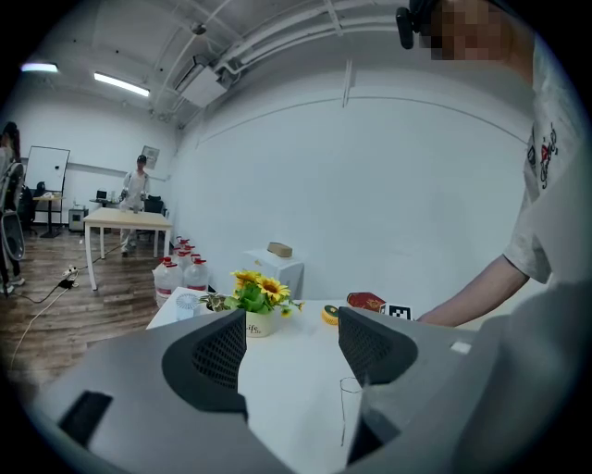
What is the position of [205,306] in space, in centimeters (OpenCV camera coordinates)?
(-25.5, 19.3, 33.5)

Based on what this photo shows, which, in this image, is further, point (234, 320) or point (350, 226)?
point (350, 226)

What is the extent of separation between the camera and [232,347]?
0.210 feet

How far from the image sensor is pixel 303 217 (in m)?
0.977

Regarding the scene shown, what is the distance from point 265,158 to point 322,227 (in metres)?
0.844

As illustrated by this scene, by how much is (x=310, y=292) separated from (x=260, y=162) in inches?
47.53

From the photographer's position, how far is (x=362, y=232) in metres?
0.789

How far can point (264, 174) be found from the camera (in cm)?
117.6

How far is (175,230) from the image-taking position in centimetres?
236.0

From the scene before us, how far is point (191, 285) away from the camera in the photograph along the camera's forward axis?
120.0 centimetres

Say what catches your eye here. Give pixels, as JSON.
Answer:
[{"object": "glasses", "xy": [350, 407]}]

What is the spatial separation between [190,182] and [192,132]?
158.6 cm

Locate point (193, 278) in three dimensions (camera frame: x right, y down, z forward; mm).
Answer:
(-1032, 399, 1212)

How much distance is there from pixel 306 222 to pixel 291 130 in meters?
0.845

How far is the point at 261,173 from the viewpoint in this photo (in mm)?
1193

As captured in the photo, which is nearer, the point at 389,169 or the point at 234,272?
the point at 234,272

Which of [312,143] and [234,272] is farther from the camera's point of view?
[312,143]

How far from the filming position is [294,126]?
1.039 meters
